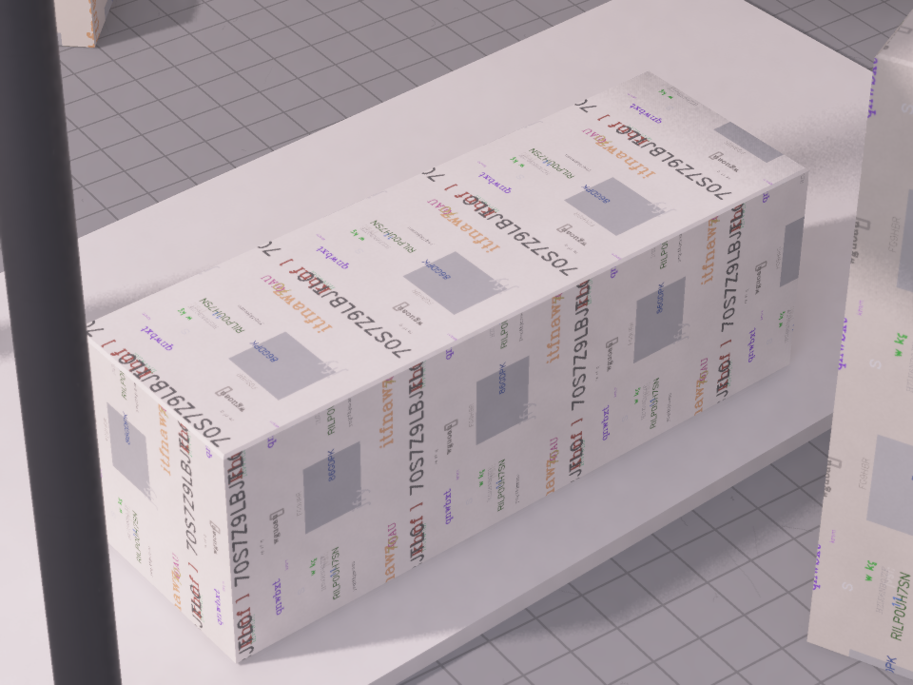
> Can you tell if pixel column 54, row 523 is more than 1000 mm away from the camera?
Nope.
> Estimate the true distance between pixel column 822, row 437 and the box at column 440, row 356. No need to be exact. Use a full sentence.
The 3D distance between pixel column 822, row 437 and the box at column 440, row 356 comes to 144 mm.
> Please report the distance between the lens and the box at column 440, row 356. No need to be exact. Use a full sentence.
The distance from the camera to the box at column 440, row 356 comes out to 692 mm.
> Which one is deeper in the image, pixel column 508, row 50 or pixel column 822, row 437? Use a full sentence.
Given pixel column 822, row 437 and pixel column 508, row 50, the farther one from the lens is pixel column 508, row 50.
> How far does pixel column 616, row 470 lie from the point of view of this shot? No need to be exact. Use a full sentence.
From the lens, pixel column 616, row 470 is about 762 mm away.
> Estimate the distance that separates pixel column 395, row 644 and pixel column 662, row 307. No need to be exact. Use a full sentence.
The distance from pixel column 395, row 644 to pixel column 662, row 307 is 120 mm.
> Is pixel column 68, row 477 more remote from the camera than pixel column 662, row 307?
Nope.
